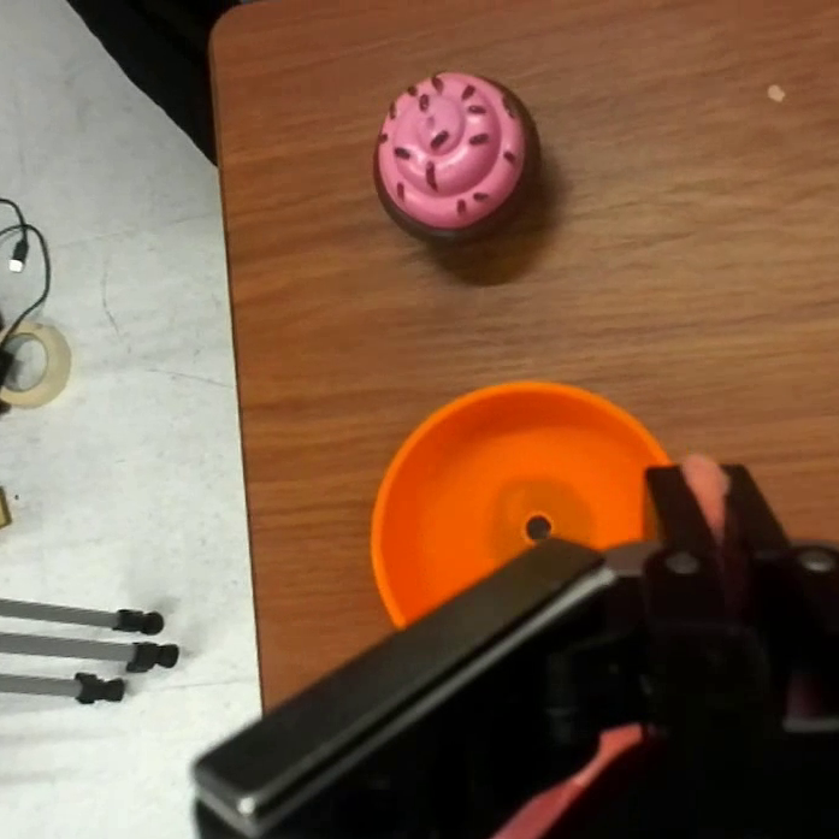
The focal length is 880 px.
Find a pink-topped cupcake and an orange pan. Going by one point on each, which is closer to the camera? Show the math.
Pink-topped cupcake: pixel (454, 152), depth ≈ 23.9 cm
Orange pan: pixel (526, 462), depth ≈ 27.2 cm
Depths: 23.9 < 27.2
Answer: pink-topped cupcake
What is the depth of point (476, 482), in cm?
26.7
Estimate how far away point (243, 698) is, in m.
1.097
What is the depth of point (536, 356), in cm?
28.0
